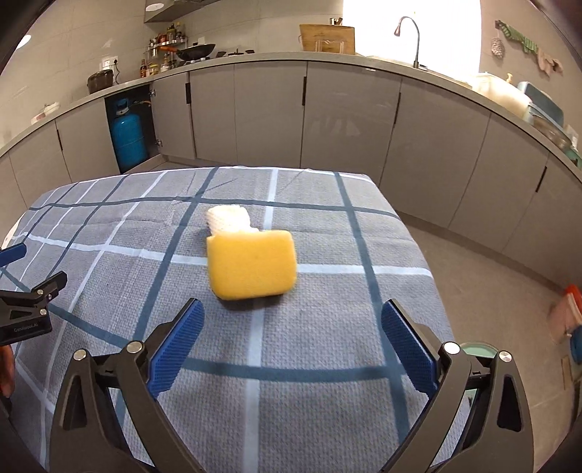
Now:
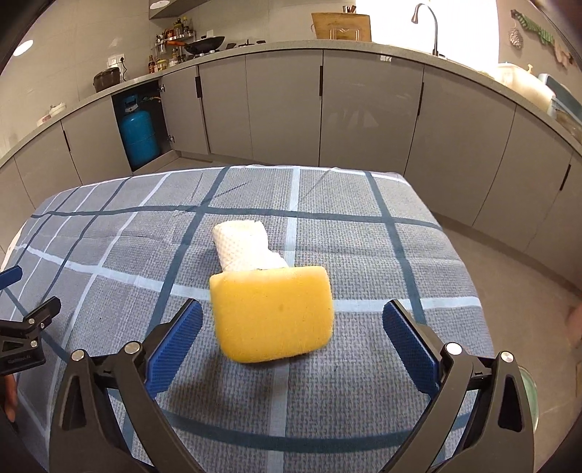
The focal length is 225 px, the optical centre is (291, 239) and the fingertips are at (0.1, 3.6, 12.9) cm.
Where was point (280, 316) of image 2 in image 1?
[256, 264]
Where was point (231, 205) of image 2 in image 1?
[220, 197]
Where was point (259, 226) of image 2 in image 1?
[243, 210]
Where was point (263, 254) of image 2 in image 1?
[245, 228]
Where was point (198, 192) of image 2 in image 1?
[192, 186]
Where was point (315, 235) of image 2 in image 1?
[287, 219]
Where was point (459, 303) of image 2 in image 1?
[409, 272]
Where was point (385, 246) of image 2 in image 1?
[345, 227]
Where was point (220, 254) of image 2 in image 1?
[212, 230]
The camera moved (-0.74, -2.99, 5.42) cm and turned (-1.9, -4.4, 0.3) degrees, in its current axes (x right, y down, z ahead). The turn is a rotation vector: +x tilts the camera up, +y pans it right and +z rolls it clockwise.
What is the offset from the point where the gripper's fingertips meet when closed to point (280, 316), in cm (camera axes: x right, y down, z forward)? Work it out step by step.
Same point in image 1: (256, 264)
Lens distortion: small
With the camera's turn undone = (256, 264) rotated by (1.9, 4.4, -0.3) degrees = (274, 256)
Parallax in y = 256 - 316 = -60 px
Pixels from centre = 256 - 239 = 17 px
Depth = (focal length * move down - pixels from centre * move ahead) / parallax = (225 * (-2.99) - 17 * 5.42) / (-60) = (-672.75 - 92.14) / (-60) = -764.89 / (-60) = 12.7 cm
Right of the camera: about -0.6 cm
Down from the camera: about 4.6 cm
Offset = (right, down, depth) - fingertips = (-0.6, 4.6, 12.7) - (0.1, 3.6, 12.9) = (-0.7, 1.0, -0.2) cm
Would the fingertips close on that exact spot? yes
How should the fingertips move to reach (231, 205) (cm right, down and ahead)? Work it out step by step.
Same point in image 1: (220, 197)
Lens distortion: too large to triangulate
Estimated depth: about 25.3 cm
Right of the camera: about -7.0 cm
Down from the camera: about -3.9 cm
Offset = (right, down, depth) - fingertips = (-7.0, -3.9, 25.3) - (0.1, 3.6, 12.9) = (-7.1, -7.5, 12.4) cm
Would the fingertips close on that exact spot? no
